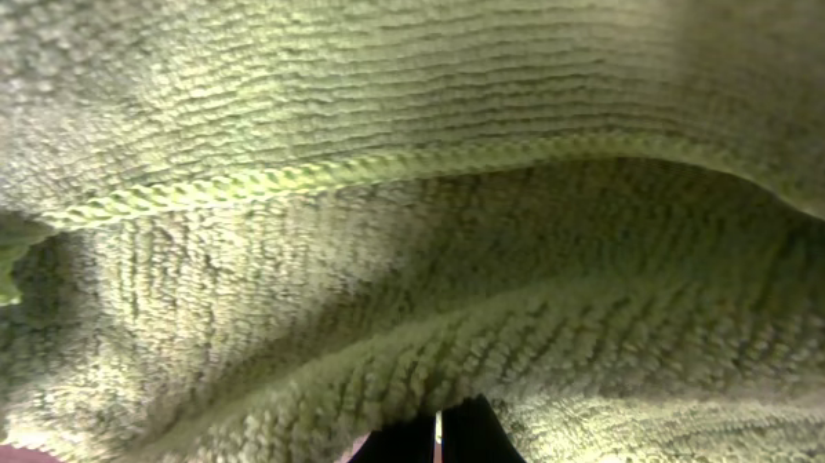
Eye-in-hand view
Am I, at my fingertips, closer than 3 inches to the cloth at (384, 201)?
Yep.
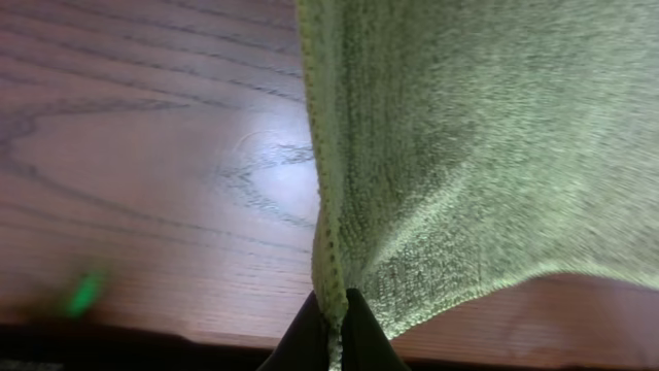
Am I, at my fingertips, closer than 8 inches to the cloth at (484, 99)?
Yep.
